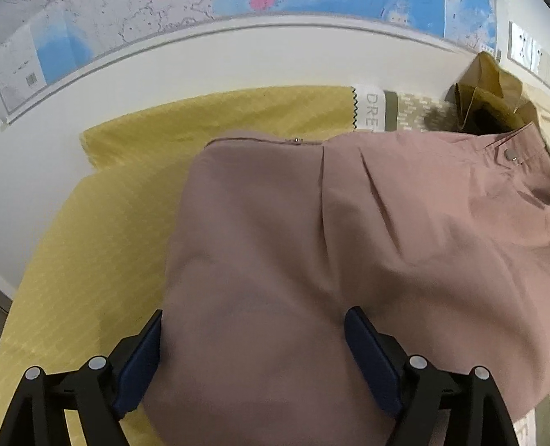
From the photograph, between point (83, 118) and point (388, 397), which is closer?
point (388, 397)

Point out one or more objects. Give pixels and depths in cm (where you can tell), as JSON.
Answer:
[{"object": "dusty-pink garment", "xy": [337, 249], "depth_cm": 12.4}, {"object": "mustard garment", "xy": [489, 85]}, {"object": "yellow bed cover", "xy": [99, 240], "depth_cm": 19.8}, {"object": "wall map", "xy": [173, 12]}]

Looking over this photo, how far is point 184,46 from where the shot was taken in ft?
0.938

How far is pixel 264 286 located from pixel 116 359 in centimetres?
7.2

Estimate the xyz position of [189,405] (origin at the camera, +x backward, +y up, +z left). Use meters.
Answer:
(-0.075, -0.071, 0.032)

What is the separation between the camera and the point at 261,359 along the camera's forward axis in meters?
0.090

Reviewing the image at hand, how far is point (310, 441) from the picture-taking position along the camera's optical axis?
6.6 centimetres

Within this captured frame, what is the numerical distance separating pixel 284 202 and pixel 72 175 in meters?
0.495

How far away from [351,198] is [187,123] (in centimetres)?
29.7

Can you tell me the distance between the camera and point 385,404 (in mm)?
59

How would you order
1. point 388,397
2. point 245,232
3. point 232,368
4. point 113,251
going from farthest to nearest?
1. point 113,251
2. point 245,232
3. point 232,368
4. point 388,397

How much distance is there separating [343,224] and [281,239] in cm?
3.4

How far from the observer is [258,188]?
0.149 m

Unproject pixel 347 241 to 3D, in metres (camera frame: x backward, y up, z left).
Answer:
(-0.124, -0.009, -0.037)

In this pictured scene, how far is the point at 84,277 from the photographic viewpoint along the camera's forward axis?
17.0 cm

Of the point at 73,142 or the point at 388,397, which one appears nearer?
the point at 388,397

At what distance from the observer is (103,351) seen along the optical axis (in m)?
0.129

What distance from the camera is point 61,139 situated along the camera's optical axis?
1.093 feet
